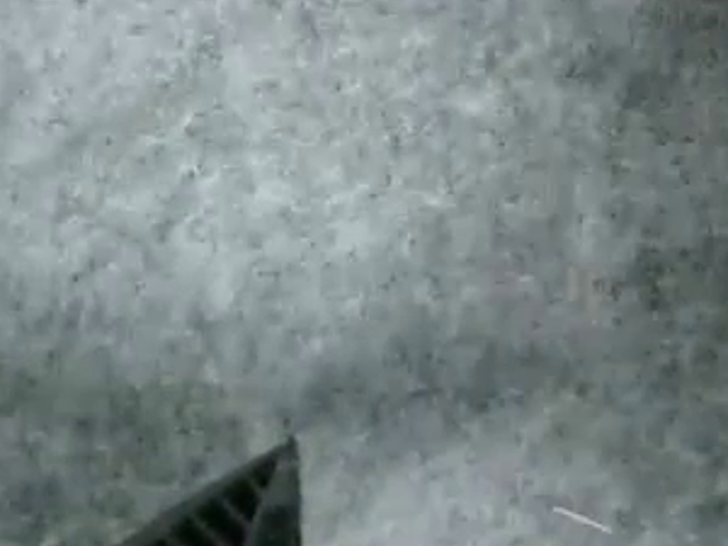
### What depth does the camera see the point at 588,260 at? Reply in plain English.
From the lens, the point at 588,260 is about 172 mm away.

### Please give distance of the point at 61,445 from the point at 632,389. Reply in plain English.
Between the point at 61,445 and the point at 632,389, the distance is 87 mm.

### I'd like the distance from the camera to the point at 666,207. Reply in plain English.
Relative to the camera, the point at 666,207 sits at a depth of 174 mm.

